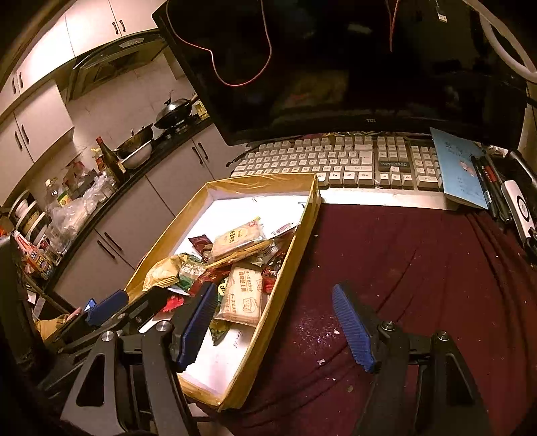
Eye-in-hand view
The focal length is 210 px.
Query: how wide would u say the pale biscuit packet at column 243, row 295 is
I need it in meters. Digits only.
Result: 0.038
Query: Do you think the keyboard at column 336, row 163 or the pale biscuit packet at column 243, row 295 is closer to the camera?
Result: pale biscuit packet
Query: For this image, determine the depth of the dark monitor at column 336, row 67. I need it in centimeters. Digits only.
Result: 26.1
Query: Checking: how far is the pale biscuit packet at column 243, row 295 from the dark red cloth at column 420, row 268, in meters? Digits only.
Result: 0.193
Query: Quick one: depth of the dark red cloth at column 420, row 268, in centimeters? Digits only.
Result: 18.4
